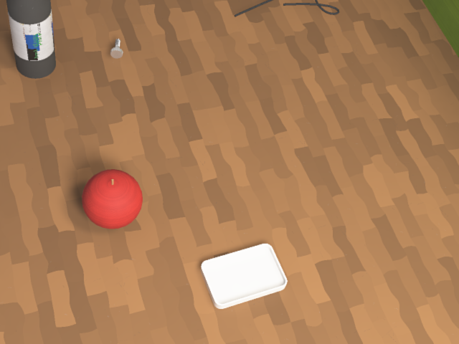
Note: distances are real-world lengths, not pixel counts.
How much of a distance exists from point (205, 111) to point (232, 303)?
0.322m

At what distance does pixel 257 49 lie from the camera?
1.239 metres

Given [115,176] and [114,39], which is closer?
[115,176]

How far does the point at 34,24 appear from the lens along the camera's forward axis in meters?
1.051

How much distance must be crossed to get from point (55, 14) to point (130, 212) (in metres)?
0.425

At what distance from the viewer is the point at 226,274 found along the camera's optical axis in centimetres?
99.8

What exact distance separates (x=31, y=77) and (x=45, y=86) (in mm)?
27

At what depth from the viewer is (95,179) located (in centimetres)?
97.8

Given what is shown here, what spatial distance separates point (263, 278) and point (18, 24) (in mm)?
491

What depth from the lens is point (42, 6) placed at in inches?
40.82

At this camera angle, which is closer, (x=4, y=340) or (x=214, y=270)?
(x=4, y=340)

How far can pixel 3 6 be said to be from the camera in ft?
3.995

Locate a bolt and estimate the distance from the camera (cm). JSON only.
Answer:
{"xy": [116, 50], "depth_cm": 117.3}

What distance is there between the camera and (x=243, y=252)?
101.7 cm

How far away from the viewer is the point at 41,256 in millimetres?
980

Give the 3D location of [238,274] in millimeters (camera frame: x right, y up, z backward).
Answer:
(12, -137, -1000)

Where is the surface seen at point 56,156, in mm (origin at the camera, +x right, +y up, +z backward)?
(-247, 22, -1070)
